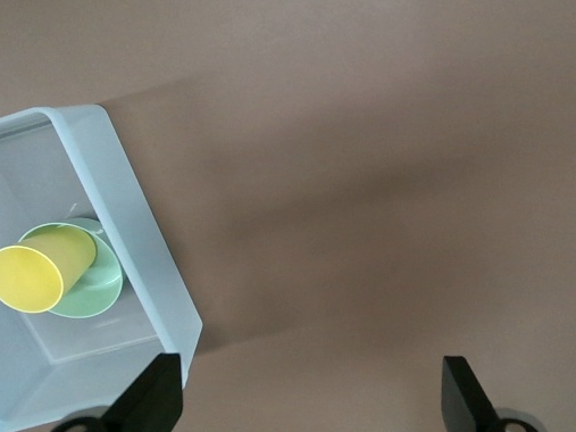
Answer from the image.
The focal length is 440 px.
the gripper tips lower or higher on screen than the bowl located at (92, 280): lower
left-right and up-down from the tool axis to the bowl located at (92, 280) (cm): left: 27, down: 6
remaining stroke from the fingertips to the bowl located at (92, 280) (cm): 32
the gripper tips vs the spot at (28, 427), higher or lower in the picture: higher
